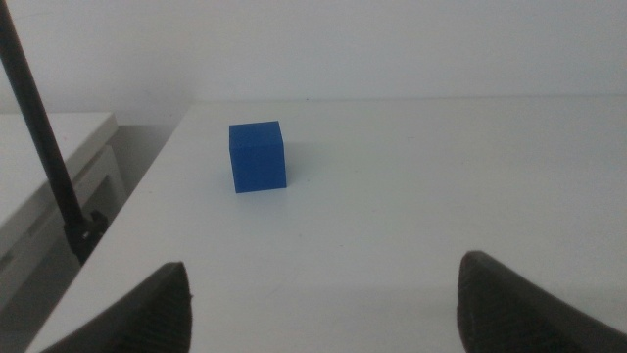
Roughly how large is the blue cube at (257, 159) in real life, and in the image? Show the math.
True span ≈ 6.9 cm
Opposite edges: (253, 124), (261, 189)
Apparent span = √((261 − 253)² + (189 − 124)²) = 65 px
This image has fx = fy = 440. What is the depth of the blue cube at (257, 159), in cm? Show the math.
Depth = focal length × true span ÷ apparent span = 440 × 6.9 ÷ 65 = 46.7 cm
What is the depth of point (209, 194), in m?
0.453
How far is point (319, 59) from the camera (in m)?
0.621
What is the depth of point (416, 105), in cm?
62.6
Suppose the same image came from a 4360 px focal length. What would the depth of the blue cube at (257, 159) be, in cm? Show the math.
Depth = focal length × true span ÷ apparent span = 4360 × 6.9 ÷ 65 = 462.8 cm
